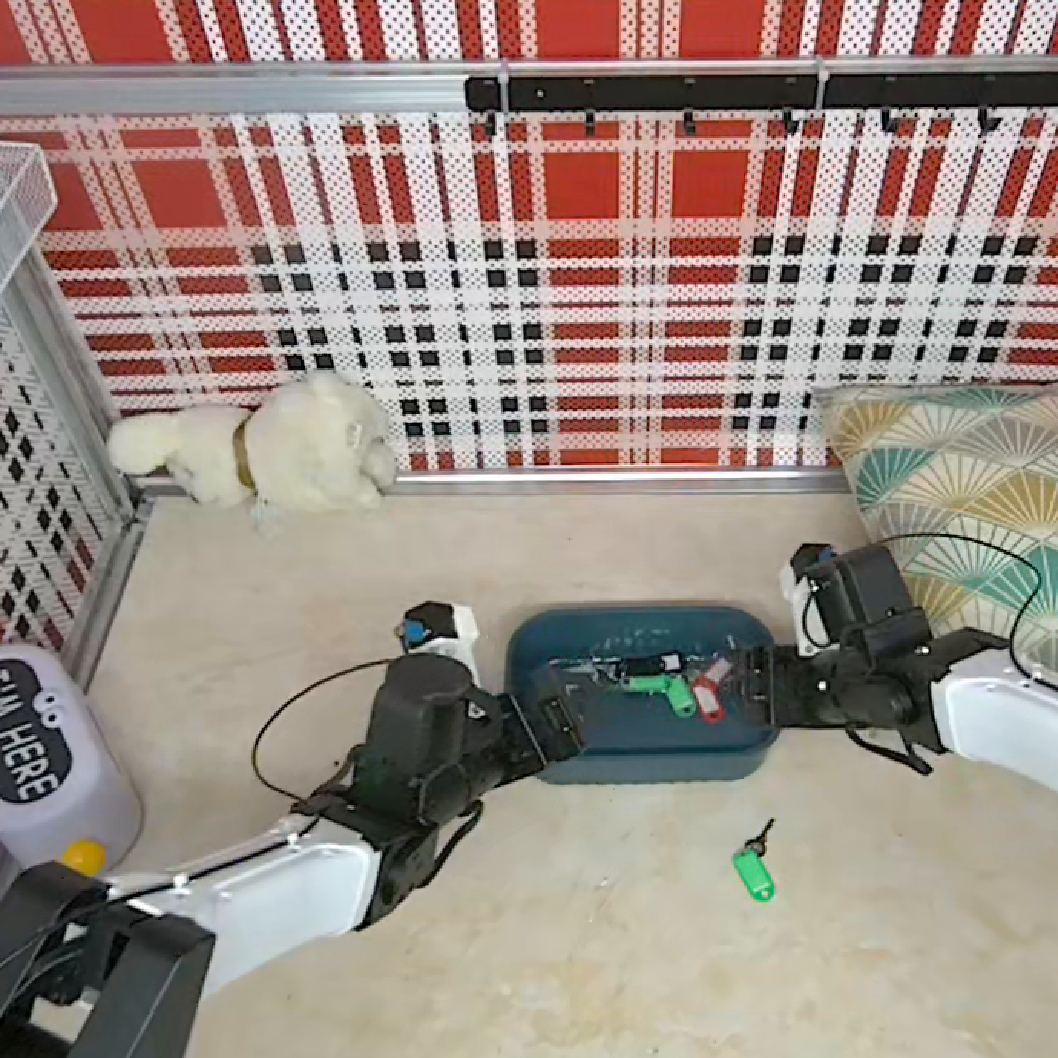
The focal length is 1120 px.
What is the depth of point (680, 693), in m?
1.055
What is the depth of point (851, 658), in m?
0.818
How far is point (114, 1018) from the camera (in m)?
0.454
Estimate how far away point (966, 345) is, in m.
1.170
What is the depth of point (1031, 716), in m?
0.630
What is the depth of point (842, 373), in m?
1.202
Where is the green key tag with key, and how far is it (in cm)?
(749, 859), 95.4 cm
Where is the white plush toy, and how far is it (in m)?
(313, 443), 1.141 m
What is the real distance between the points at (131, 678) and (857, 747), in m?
0.701
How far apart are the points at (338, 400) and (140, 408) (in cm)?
24.5
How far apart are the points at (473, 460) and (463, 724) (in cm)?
60.7
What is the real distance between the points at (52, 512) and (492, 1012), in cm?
68.7
